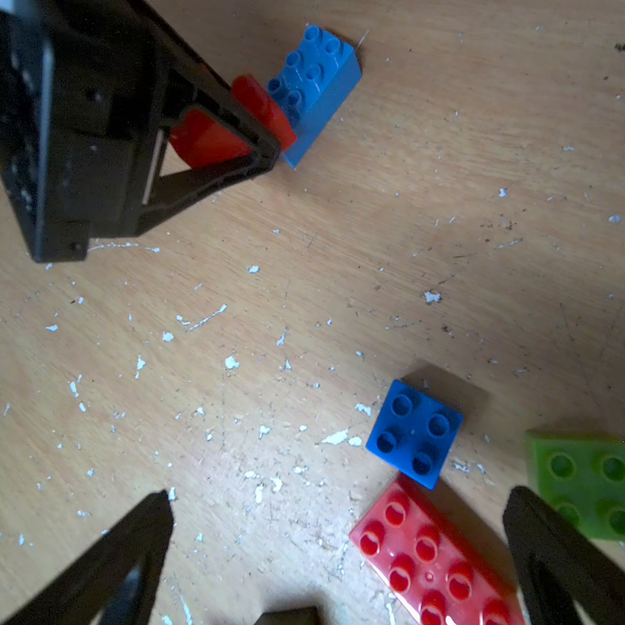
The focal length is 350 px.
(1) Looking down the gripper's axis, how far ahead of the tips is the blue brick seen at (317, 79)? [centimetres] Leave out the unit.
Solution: 15.6
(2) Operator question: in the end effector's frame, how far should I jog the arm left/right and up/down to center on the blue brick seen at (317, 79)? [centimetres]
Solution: left: 0.7; up: 10.7
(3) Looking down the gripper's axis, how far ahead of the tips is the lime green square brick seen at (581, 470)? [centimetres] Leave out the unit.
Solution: 2.8
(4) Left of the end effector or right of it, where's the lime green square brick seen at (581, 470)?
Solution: right
